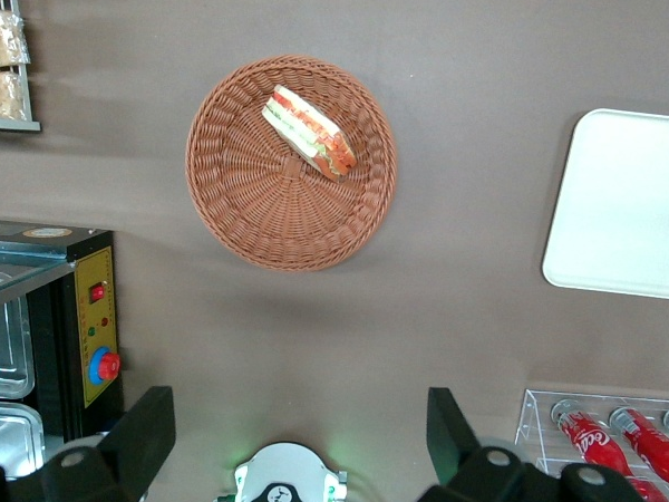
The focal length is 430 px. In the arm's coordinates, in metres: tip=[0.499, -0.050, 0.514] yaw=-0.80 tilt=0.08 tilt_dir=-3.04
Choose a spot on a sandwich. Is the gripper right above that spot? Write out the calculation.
Sandwich: pixel (309, 132)
Going straight down, the gripper lands at: (342, 215)
Error right in the picture ≈ -0.036 m
Error up in the picture ≈ 0.116 m
Picture right, in the arm's axes = (cos(yaw), sin(yaw)) = (cos(-0.80), sin(-0.80)) = (0.697, -0.717)
Picture up, in the arm's axes = (-sin(yaw), cos(yaw)) = (0.717, 0.697)
Move = error right × picture right + error up × picture up = -0.036 × (0.697, -0.717) + 0.116 × (0.717, 0.697) = (0.058, 0.107) m
New position = tip + move = (0.499, -0.050) + (0.058, 0.107) = (0.557, 0.057) m
Distance to move = √(0.058² + 0.107²) = 0.122 m
Lined up (within 0.02 m)? 0.122 ≥ 0.02, so no
